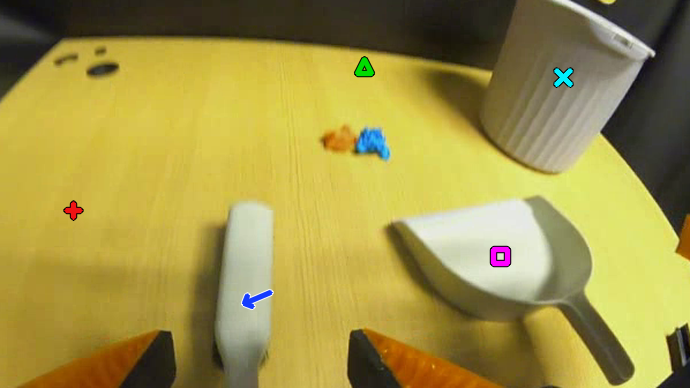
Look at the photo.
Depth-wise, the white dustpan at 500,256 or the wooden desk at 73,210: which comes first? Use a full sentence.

In the depth comparison of the white dustpan at 500,256 and the wooden desk at 73,210, the closer one is the wooden desk.

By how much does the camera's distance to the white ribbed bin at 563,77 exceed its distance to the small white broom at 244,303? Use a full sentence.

In this image, the white ribbed bin at 563,77 is behind the small white broom at 244,303 by roughly 17.3 cm.

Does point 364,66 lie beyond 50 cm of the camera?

Yes

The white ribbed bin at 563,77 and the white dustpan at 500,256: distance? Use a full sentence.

A string stretched from the white ribbed bin at 563,77 to the white dustpan at 500,256 would measure 24.9 cm.

